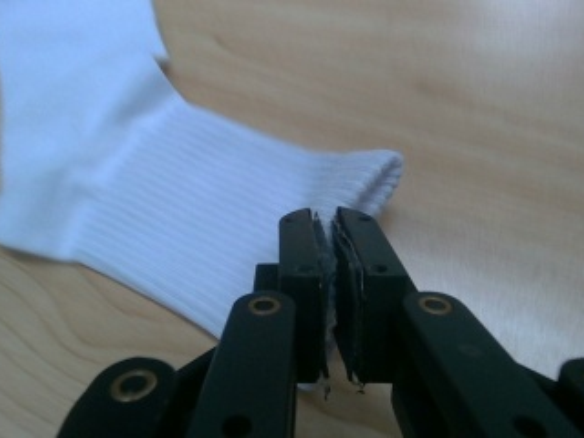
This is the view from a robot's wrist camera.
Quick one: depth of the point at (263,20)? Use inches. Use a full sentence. In this image, the depth of the point at (263,20) is roughly 7.0 inches.
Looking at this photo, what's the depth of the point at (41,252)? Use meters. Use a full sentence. The point at (41,252) sits 0.149 meters from the camera.
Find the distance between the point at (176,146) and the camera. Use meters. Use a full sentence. In camera coordinates, the point at (176,146) has a depth of 0.158 meters.
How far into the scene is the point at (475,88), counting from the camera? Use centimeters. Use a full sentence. Relative to the camera, the point at (475,88) sits at a depth of 14.7 centimeters.
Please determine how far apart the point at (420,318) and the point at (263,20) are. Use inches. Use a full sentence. The distance separating the point at (420,318) and the point at (263,20) is roughly 6.1 inches.
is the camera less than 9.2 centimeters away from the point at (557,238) No.
